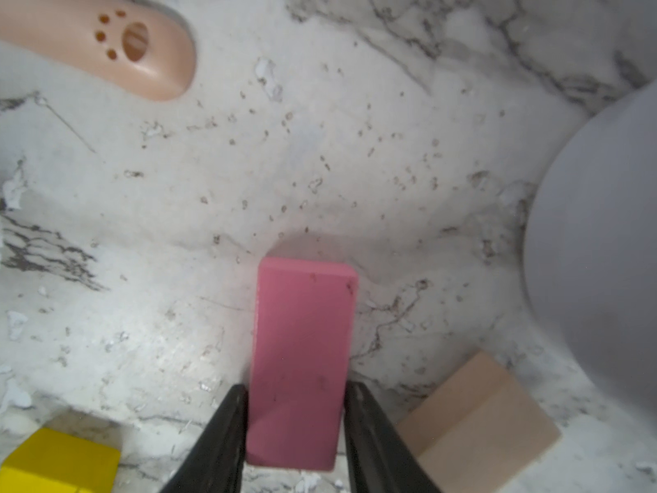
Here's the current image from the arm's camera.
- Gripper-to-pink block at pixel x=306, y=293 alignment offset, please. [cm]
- The offset is 0.4 centimeters right and 4.2 centimeters up.
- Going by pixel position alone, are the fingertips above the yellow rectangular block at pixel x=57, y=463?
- Yes.
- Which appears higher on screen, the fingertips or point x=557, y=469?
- The fingertips are higher in the image.
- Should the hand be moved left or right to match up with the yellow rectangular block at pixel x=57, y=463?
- Left, no doubt.
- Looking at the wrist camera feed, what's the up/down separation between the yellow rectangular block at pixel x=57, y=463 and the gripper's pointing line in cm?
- 1.3 centimeters down in the tool frame.
